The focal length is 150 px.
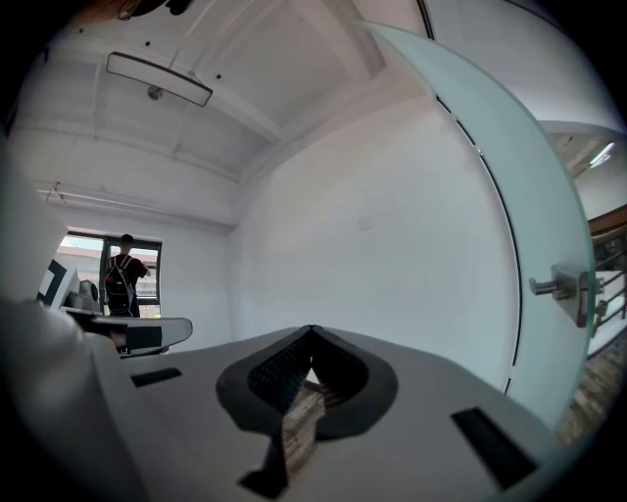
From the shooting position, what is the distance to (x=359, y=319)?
0.99 m

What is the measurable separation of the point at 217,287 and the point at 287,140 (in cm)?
248.7

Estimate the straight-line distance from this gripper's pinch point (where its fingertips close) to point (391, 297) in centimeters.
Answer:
96.7

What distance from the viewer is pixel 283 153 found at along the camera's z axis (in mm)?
1851

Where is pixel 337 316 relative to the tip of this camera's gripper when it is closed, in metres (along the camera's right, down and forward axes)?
(0.197, 0.443, 0.983)

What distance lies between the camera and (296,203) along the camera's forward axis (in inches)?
56.06

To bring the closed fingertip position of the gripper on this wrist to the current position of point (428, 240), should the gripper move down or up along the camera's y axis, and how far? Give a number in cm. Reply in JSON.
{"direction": "up", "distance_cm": 12.6}

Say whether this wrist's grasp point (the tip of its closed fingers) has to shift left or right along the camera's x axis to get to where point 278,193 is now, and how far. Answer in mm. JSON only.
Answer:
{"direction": "left", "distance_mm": 386}

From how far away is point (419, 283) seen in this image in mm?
792

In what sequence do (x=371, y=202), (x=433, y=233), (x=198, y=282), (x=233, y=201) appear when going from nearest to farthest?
(x=433, y=233) → (x=371, y=202) → (x=198, y=282) → (x=233, y=201)

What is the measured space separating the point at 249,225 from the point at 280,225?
649mm

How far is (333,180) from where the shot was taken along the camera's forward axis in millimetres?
1200

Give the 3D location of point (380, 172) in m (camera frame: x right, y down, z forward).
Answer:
(0.506, -0.603, 0.971)

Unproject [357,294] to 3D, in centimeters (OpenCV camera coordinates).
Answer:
(31.6, 30.3, 101.7)

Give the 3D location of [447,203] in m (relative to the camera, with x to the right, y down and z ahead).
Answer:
(0.842, -0.309, 0.714)

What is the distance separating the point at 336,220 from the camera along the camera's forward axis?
1.16m

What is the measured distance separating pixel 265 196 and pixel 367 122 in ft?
4.58

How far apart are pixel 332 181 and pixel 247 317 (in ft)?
6.25

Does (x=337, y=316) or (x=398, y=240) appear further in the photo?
(x=337, y=316)

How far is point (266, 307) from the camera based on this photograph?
156.2 centimetres

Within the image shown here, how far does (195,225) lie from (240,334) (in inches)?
71.67

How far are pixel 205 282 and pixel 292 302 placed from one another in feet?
5.17

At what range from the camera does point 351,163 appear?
1.11 meters

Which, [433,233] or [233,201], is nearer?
[433,233]

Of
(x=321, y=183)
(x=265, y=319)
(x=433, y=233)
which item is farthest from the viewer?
(x=265, y=319)

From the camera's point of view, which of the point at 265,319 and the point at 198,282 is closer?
the point at 265,319

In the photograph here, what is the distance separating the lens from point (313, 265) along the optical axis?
1249 mm
